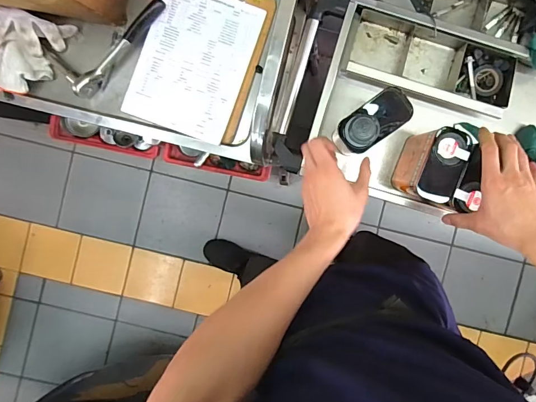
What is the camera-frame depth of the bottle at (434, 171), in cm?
68.1
